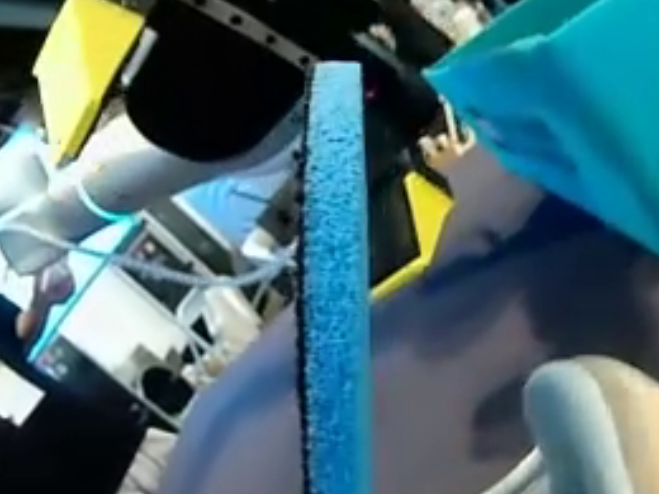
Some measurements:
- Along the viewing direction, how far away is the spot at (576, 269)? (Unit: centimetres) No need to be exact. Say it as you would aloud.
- Thirty-two centimetres.
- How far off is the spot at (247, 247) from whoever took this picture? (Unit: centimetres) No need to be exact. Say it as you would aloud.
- Two hundred ninety-one centimetres.
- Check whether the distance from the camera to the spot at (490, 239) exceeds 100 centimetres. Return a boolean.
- False
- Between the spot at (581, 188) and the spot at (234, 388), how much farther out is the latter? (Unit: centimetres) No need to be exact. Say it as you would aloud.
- Forty-four centimetres.
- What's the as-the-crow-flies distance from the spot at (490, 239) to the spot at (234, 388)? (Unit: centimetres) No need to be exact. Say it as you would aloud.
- Forty-eight centimetres.
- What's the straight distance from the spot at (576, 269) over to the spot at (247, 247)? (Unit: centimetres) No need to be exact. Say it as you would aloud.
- Two hundred sixty-five centimetres.
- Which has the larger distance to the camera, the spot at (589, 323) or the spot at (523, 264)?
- The spot at (523, 264).
